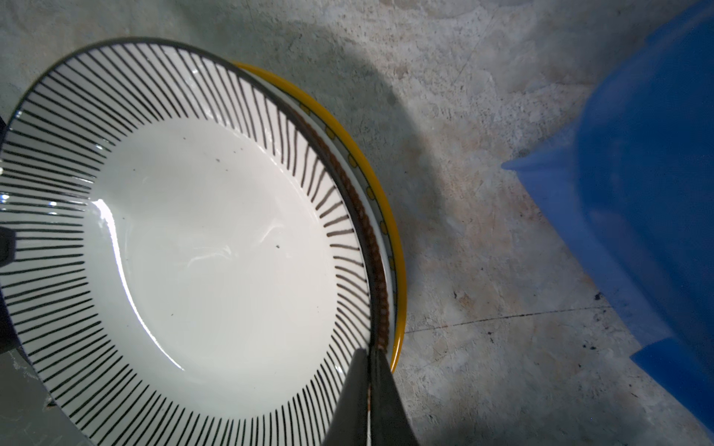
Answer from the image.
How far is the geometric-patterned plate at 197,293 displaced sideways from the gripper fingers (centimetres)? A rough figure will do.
9cm left, roughly.

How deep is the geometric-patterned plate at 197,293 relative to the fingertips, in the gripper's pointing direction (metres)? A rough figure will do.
0.05m more.

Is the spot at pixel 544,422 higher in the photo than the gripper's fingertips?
No.

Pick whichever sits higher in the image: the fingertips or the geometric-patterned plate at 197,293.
In the image, the geometric-patterned plate at 197,293 appears higher than the fingertips.

